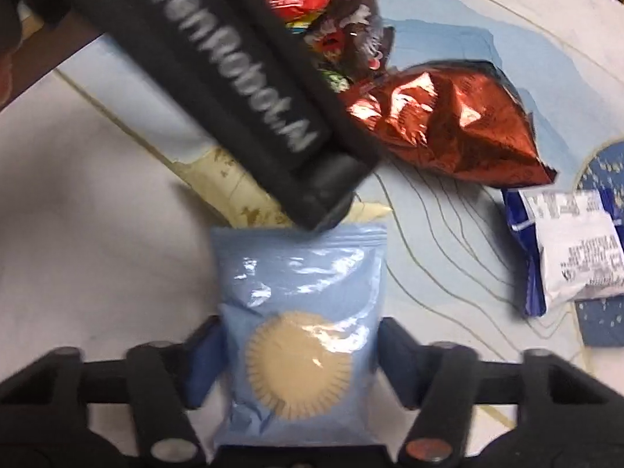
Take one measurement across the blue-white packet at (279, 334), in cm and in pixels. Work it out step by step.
Actual size ≈ 4.5 cm
Edge pixels: (226, 336), (376, 333)
Size in the image = sqrt((376 - 226)^2 + (336 - 333)^2) = 150 px
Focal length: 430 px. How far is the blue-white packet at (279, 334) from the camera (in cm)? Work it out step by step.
Depth = focal length * actual size / size in the image = 430 * 4.5 / 150 = 12.9 cm
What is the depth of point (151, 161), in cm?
21.1
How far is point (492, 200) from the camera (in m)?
0.21
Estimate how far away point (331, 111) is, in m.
0.07
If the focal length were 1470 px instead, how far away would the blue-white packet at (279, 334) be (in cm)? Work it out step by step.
Depth = focal length * actual size / size in the image = 1470 * 4.5 / 150 = 44.1 cm
